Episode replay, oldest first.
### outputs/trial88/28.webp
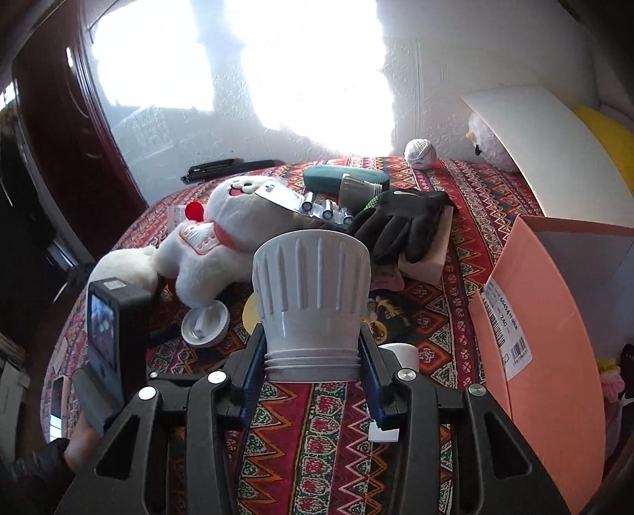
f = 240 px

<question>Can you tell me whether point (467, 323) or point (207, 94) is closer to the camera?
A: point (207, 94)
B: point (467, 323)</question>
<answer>B</answer>
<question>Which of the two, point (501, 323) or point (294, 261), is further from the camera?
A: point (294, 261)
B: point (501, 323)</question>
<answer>B</answer>
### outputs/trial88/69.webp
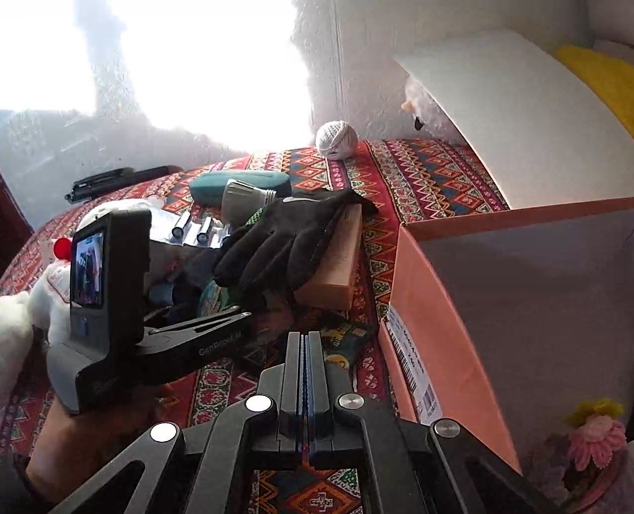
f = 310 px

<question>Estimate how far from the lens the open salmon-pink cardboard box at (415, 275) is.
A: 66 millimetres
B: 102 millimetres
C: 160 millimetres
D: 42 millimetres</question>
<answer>C</answer>
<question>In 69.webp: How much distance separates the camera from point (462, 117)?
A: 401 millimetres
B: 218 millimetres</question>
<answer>A</answer>
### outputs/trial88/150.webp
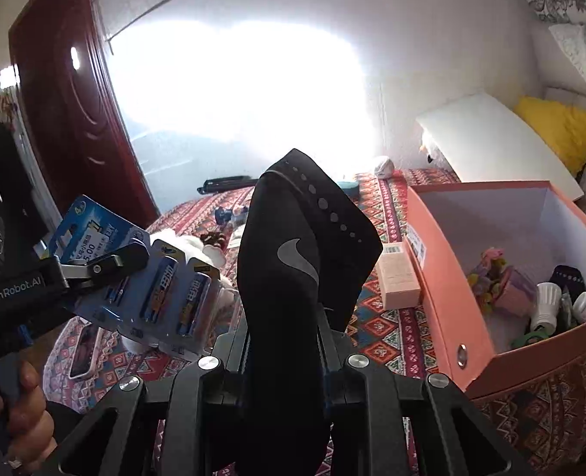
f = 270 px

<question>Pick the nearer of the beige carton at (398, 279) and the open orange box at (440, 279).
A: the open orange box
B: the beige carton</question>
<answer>A</answer>
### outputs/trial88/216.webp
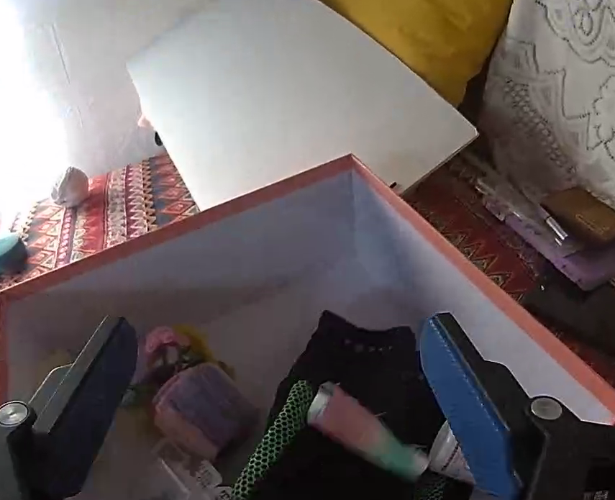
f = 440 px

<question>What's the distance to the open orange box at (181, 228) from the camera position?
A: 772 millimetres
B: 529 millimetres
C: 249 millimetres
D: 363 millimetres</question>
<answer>D</answer>
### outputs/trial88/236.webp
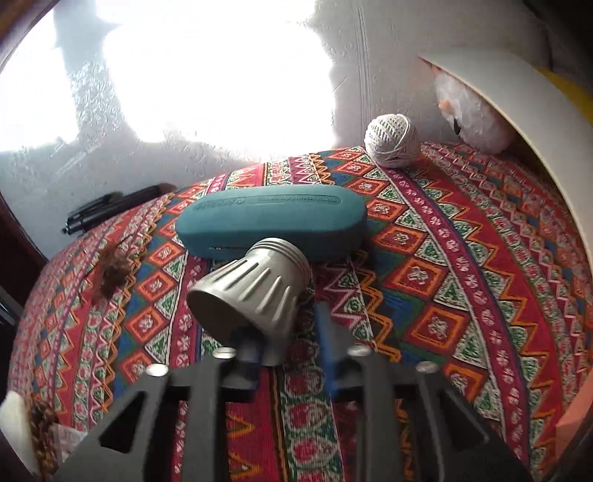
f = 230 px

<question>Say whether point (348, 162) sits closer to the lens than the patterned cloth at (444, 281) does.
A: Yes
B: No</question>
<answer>B</answer>
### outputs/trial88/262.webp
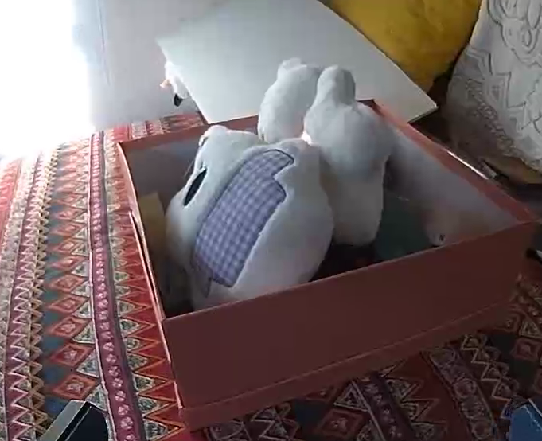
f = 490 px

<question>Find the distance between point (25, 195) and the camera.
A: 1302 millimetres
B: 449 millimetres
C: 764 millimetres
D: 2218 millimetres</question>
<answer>C</answer>
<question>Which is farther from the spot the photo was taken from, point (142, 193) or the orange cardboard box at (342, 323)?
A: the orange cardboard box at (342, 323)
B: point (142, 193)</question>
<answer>B</answer>
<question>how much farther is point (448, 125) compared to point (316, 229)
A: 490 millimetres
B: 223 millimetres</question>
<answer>A</answer>
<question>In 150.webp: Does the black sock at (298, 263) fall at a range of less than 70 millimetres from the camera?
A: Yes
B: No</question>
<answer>B</answer>
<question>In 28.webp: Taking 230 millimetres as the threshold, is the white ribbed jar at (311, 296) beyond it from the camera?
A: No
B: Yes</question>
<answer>A</answer>
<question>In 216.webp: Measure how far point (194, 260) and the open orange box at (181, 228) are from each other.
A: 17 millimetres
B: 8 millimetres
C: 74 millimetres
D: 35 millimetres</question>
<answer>D</answer>
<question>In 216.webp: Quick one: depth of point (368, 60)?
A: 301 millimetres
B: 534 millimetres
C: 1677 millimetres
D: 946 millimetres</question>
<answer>B</answer>
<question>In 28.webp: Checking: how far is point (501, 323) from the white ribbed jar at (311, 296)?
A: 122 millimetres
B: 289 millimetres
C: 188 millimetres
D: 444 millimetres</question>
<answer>C</answer>
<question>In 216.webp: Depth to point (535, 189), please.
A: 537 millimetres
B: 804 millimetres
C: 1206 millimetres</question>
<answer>A</answer>
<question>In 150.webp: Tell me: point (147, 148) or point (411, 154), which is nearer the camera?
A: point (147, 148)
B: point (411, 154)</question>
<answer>B</answer>
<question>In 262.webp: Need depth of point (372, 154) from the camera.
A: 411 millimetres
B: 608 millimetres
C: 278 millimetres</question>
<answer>A</answer>
